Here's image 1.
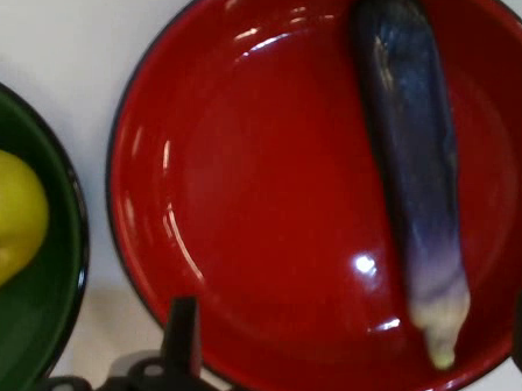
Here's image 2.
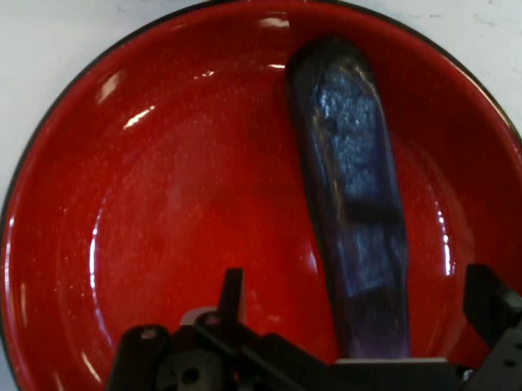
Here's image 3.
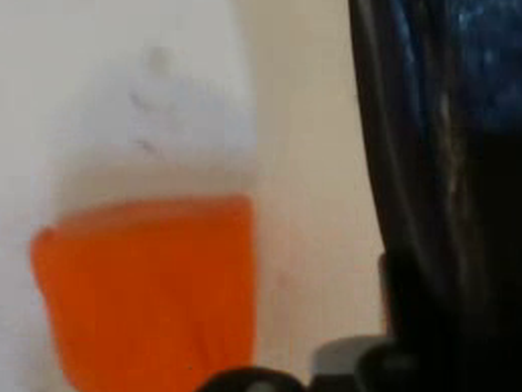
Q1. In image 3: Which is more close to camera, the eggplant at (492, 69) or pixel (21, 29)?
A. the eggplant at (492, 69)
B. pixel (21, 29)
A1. A

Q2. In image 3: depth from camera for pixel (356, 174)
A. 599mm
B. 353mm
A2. B

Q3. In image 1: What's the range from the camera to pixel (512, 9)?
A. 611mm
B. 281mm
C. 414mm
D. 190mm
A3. C

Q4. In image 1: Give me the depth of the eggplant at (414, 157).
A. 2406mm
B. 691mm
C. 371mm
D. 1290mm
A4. C

